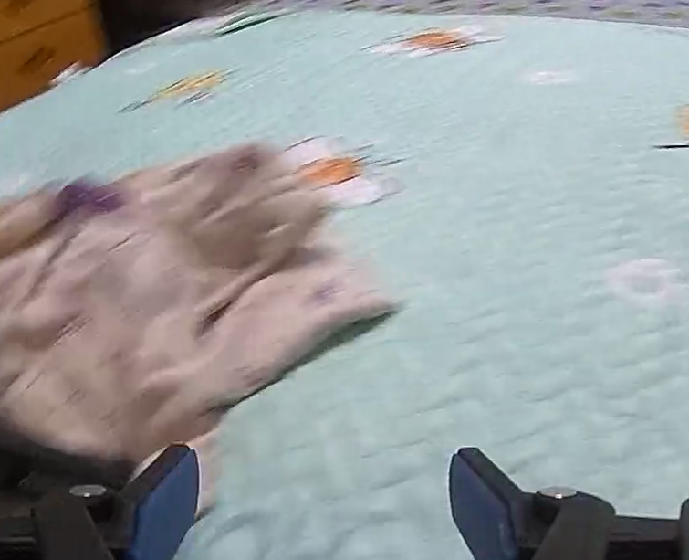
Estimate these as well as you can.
1. Can you estimate how far point (x=535, y=397) is from point (x=451, y=109)? In centimeters, please. Just the number.
38.6
2. Is it the case that point (x=601, y=219) is closer to the camera than point (x=451, y=109)? Write 1 for yes and 0 for no.
1
3. distance point (x=606, y=21) and point (x=586, y=383)
In centimeters, please. Just the number.
81.4
4. How far away from the viewer does point (x=535, y=397) sit? In centimeters, please. Just the number.
28.4
5. I'd like to know which is nearer the camera: point (x=493, y=212) or point (x=606, y=21).
point (x=493, y=212)
6. Say how far point (x=493, y=212) is from point (x=307, y=380). In centimeters, please. Just the number.
17.8
7. Depth of point (x=307, y=380) from the viewer? In centimeters, please. Just the number.
31.8
8. depth of point (x=586, y=383)
In centimeters, please. Just the number.
28.4
